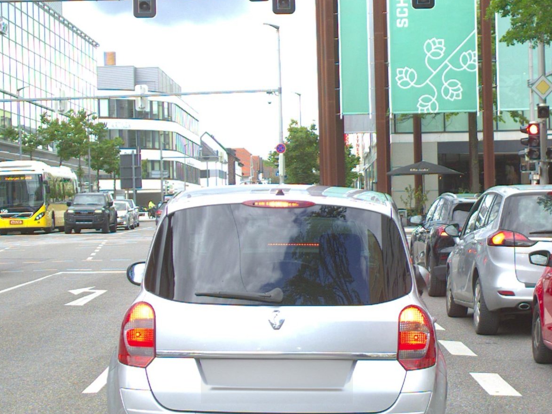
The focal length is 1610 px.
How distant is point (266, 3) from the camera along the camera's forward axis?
35354 millimetres

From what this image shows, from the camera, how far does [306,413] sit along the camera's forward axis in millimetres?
7458

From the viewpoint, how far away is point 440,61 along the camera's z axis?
215 feet

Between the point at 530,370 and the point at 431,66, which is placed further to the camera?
the point at 431,66

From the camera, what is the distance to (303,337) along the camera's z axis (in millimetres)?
7467

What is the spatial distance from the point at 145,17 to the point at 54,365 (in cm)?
2171

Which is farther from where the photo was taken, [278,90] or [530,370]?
[278,90]

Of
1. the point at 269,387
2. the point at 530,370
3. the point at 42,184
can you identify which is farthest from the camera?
the point at 42,184

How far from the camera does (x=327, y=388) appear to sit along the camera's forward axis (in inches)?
297

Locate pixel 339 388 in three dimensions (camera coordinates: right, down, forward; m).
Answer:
(0.30, 0.85, 7.55)

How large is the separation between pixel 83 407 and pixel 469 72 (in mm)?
55363

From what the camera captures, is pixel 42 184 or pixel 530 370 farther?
pixel 42 184

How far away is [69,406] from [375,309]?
15.0 ft

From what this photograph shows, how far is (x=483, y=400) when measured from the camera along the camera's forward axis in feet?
39.0

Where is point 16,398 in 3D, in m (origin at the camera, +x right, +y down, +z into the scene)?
(-1.92, 1.41, 11.94)

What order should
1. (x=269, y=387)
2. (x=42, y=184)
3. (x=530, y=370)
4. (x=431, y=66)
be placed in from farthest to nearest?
(x=42, y=184)
(x=431, y=66)
(x=530, y=370)
(x=269, y=387)

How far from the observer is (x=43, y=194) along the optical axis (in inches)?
2909

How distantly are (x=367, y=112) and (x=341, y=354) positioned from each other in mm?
58334

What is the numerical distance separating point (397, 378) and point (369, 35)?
58.7m

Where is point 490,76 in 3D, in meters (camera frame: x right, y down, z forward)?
(8.75, -5.29, 65.51)

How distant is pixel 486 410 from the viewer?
11.2 meters

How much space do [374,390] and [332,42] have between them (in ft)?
238

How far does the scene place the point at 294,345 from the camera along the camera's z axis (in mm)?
7612
